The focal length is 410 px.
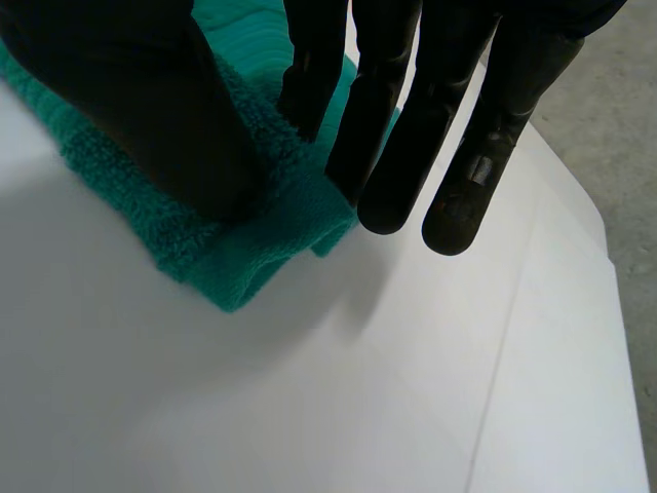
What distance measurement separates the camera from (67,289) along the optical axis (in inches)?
3.87

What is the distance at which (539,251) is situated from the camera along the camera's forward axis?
0.310 meters

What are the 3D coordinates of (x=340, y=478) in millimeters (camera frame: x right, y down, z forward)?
(5, 69, 118)

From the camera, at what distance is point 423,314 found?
7.03 inches

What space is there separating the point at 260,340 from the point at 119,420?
43mm

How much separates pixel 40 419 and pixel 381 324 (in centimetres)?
11.1

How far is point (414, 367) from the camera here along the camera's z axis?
159mm

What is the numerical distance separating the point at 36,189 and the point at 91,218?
14 millimetres

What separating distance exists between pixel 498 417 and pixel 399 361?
2.43 inches

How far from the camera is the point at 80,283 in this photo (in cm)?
10.1

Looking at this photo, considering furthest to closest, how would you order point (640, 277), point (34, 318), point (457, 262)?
point (640, 277)
point (457, 262)
point (34, 318)

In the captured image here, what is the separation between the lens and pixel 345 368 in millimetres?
138

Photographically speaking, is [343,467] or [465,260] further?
[465,260]

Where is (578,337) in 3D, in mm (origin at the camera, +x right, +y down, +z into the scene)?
(172, 64, 273)

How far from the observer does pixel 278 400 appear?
0.118m

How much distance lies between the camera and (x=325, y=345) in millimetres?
137

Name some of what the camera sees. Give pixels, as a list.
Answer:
- green towel (258,236)

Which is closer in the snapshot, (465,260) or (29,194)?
(29,194)
